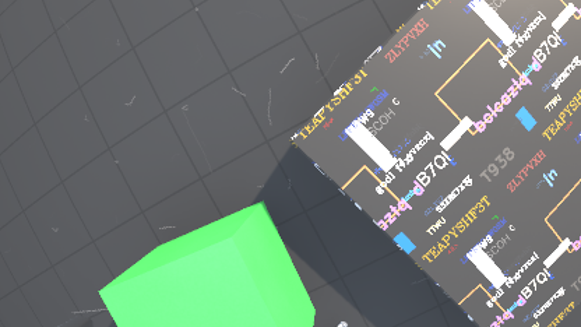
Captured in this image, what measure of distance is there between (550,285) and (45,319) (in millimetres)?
216

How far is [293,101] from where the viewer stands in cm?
15.0

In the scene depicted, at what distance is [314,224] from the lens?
154 millimetres

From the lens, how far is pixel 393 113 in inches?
4.75

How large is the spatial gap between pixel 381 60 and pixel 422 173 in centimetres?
3.5

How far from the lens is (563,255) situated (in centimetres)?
11.9

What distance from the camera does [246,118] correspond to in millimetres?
152

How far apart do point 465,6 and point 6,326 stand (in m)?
0.25

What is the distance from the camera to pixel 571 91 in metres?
0.11

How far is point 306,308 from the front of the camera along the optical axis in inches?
5.79

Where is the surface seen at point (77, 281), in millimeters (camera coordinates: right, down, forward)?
(-95, 51, 169)

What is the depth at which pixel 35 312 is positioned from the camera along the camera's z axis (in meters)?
0.17

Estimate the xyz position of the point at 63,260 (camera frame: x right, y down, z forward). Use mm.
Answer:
(-101, 42, 168)

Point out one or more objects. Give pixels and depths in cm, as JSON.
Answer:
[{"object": "cube", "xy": [217, 298], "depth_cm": 11.1}, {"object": "box", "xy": [538, 115], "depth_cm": 11.5}]
